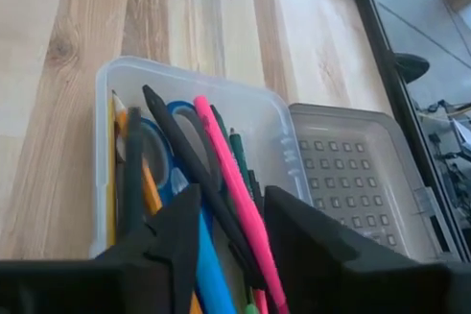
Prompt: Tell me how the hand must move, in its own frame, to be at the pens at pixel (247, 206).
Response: 14 mm right, 42 mm down and 60 mm forward.

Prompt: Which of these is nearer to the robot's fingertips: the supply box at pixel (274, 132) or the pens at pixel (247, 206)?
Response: The pens.

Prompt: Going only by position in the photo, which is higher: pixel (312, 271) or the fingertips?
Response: The fingertips.

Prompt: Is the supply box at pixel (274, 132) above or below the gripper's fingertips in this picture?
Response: Above.

